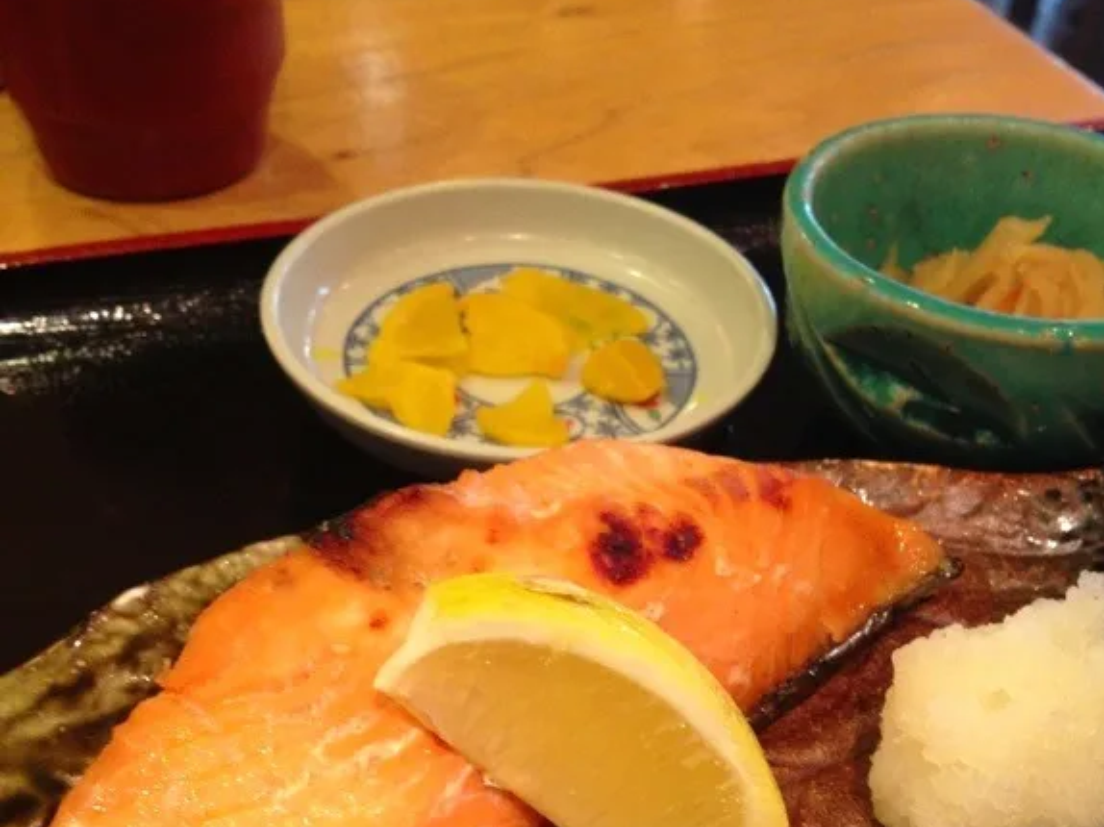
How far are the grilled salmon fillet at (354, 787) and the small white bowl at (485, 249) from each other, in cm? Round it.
Straight line: 16 centimetres.

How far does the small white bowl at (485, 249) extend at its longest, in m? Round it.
0.10 metres, roughly.

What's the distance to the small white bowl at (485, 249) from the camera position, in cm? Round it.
Around 40 centimetres.

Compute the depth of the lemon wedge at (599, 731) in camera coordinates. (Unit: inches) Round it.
11 inches, roughly.

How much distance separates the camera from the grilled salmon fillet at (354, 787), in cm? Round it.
The depth is 28 centimetres.

